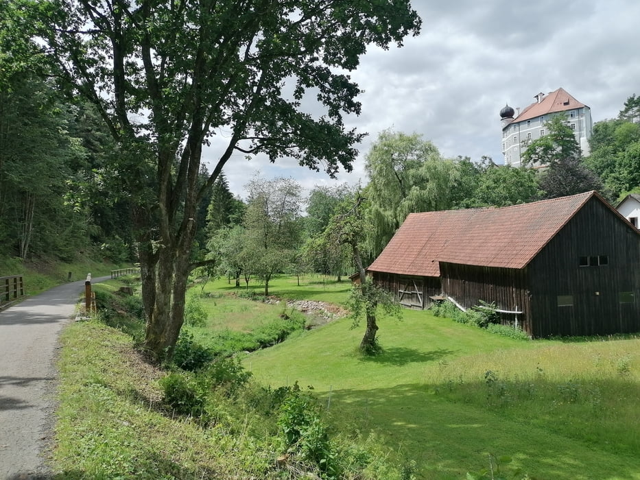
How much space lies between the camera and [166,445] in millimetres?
5547

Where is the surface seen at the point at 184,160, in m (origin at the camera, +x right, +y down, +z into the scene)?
(-3.82, -2.25, 11.27)

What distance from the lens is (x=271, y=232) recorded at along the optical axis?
1620 inches

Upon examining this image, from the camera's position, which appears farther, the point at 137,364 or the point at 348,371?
the point at 348,371

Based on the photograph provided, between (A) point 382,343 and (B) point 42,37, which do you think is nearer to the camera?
(B) point 42,37

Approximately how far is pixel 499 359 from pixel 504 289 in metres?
8.12

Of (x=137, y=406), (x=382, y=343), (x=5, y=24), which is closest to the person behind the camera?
(x=137, y=406)

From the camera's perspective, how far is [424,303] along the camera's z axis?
89.6 feet

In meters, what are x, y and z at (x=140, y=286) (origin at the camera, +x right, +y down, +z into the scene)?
(-15.53, 4.06, 34.66)

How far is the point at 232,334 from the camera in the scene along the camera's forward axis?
24.3 m

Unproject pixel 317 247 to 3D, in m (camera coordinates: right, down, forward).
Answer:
(-0.12, 0.35, 17.55)

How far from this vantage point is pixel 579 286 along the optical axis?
2042cm

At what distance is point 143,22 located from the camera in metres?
9.19

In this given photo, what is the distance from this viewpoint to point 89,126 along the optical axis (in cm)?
4338

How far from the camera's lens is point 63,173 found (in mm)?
31625

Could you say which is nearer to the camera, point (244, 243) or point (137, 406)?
point (137, 406)

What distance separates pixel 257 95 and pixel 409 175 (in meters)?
25.9

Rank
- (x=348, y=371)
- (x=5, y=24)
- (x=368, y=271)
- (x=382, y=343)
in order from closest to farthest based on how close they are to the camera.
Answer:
(x=5, y=24) < (x=348, y=371) < (x=382, y=343) < (x=368, y=271)

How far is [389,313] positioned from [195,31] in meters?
12.2

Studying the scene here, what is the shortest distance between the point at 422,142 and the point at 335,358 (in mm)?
24964

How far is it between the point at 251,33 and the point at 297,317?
72.1 feet

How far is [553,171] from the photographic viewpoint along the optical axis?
4969 centimetres

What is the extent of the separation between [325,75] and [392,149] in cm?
2532
